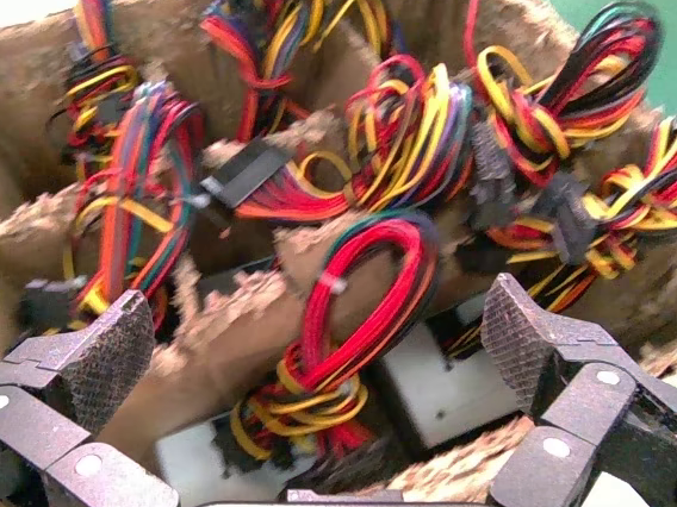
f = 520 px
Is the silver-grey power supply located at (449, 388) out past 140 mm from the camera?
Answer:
yes
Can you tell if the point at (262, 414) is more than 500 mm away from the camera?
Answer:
no
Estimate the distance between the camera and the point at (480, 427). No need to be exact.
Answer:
280 mm
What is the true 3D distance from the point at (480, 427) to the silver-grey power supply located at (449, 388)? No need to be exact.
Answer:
26 mm
